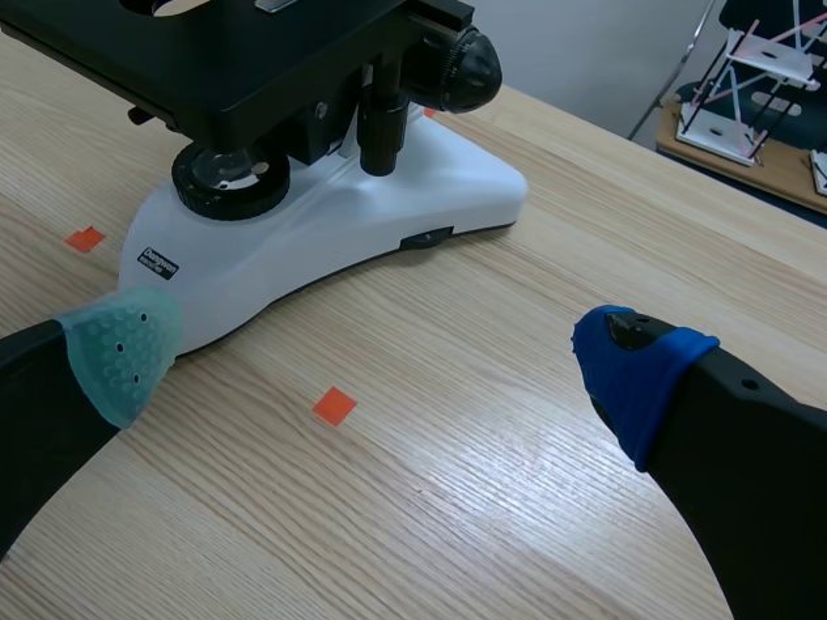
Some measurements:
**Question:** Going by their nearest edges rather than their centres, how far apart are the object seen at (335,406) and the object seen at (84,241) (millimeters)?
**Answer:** 196

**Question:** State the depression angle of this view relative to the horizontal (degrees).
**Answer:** 55

